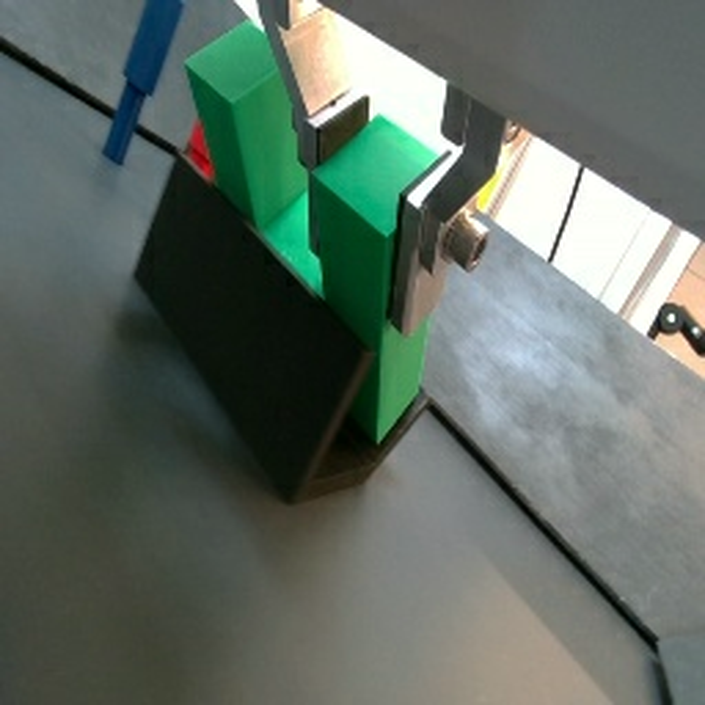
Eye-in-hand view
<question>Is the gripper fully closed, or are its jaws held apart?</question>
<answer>Partly open, jaws held apart</answer>
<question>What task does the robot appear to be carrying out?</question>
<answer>The robot appears to be placing a green block into a black holder or removing it from one.</answer>
<question>Estimate the camera's range to the spot at pixel <86, 532>. Roughly is fine.</question>
<answer>around 9 centimetres</answer>
<question>distance from camera to the spot located at <254, 364>? Roughly is fine.</question>
<answer>around 16 centimetres</answer>
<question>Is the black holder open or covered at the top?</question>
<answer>The black holder is open at the top.</answer>
